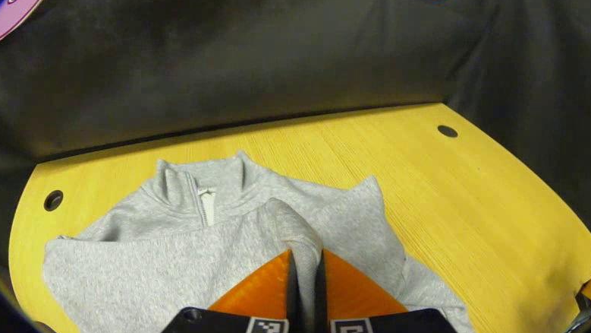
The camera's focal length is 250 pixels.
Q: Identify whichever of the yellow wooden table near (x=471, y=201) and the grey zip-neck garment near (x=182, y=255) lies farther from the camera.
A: The yellow wooden table.
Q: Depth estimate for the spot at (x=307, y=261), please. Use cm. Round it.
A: 13 cm.
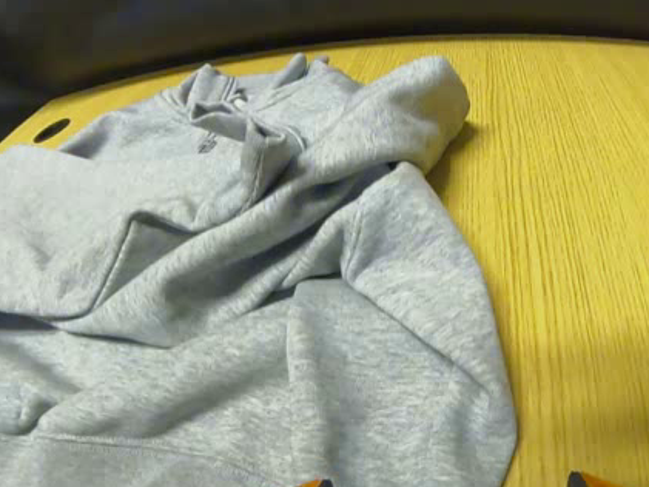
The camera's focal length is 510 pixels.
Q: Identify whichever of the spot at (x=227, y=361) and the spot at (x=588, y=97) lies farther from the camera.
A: The spot at (x=588, y=97).
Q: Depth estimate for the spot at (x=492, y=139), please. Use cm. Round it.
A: 33 cm.
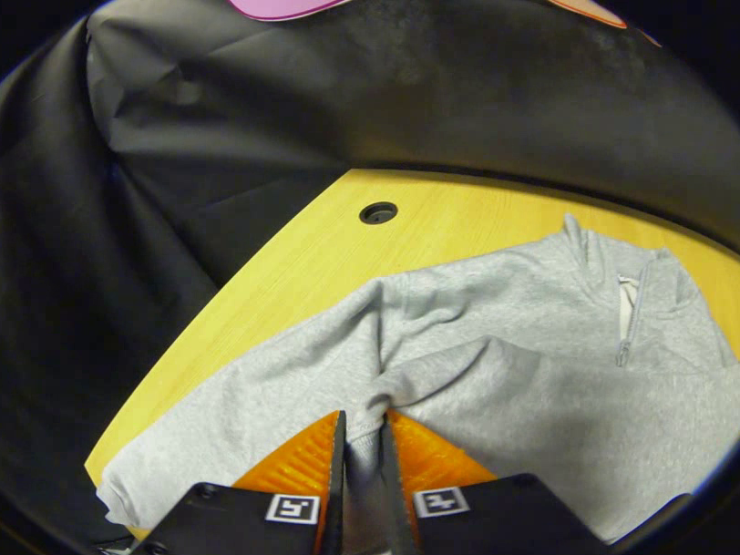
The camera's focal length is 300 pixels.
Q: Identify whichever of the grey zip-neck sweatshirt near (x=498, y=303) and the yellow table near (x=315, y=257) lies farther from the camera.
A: The yellow table.
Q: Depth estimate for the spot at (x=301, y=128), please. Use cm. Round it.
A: 40 cm.
